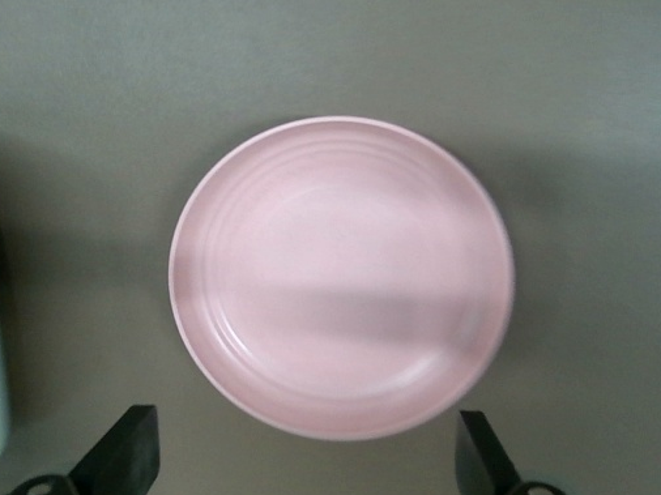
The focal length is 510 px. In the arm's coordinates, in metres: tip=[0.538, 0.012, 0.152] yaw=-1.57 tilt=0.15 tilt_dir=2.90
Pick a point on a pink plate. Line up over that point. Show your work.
Pink plate: at (342, 260)
Where the gripper would land: (332, 286)
Offset right in the image ≈ 0.007 m
Offset up in the image ≈ 0.017 m
Image right, in the arm's axes = (cos(yaw), sin(yaw)) = (cos(-1.57), sin(-1.57)) = (0.001, -1.000)
Image up, in the arm's axes = (-sin(yaw), cos(yaw)) = (1.000, 0.001)
Move = offset right × image right + offset up × image up = 0.007 × (0.001, -1.000) + 0.017 × (1.000, 0.001) = (0.017, -0.007) m
Target = tip + move = (0.538, 0.012) + (0.017, -0.007) = (0.555, 0.005) m
Length of the move = √(0.017² + (-0.007)²) = 0.018 m
Lined up before moving (within 0.02 m)? 0.018 < 0.02, so yes
